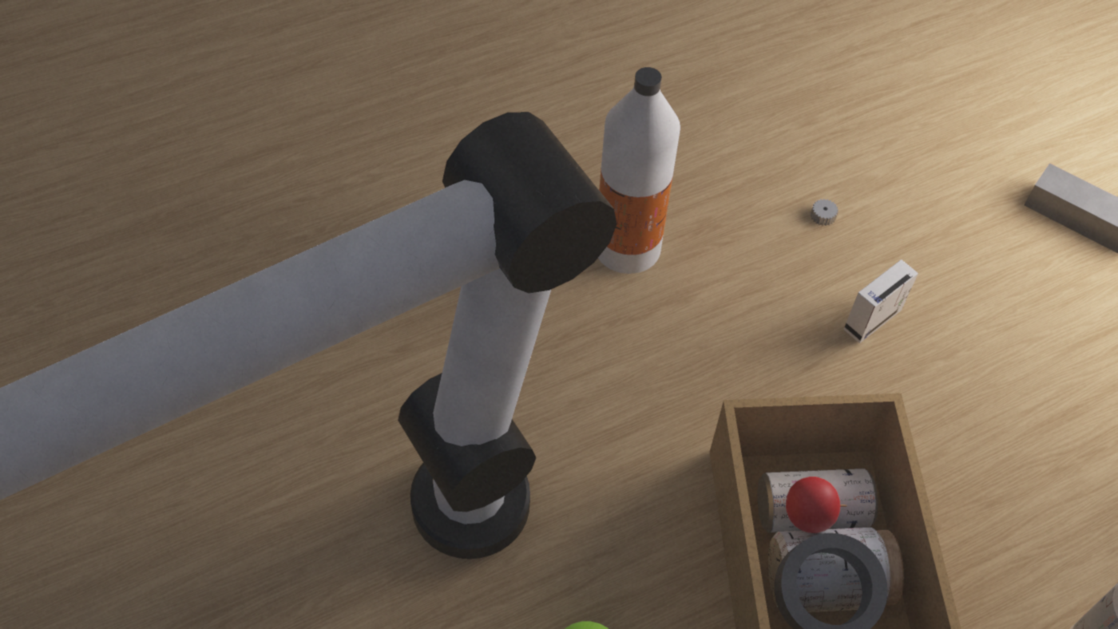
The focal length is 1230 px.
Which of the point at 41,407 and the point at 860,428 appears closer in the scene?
the point at 41,407

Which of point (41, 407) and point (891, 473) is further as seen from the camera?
point (891, 473)

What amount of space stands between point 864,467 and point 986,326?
277 mm

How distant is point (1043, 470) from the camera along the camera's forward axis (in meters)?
1.46

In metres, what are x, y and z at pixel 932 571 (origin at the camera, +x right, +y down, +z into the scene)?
(0.384, 0.265, 1.263)

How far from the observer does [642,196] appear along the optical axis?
147.4 centimetres

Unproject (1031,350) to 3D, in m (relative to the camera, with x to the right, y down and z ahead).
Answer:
(0.596, 0.045, 1.552)

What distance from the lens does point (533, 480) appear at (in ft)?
4.69

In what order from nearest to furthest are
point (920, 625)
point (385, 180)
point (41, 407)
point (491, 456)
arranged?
point (41, 407)
point (491, 456)
point (920, 625)
point (385, 180)

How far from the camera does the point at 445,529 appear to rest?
1.35 metres

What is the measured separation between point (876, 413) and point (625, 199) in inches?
15.21

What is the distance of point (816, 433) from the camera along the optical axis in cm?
141.5

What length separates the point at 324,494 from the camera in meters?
1.41

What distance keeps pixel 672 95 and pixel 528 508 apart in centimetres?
70.2

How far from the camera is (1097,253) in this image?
164.3 centimetres

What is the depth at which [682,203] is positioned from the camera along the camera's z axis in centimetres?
167.1

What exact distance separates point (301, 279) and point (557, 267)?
20.6 cm

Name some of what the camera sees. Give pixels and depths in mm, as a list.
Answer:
- bottle (638,172): 1438 mm
- gear (824,212): 1649 mm
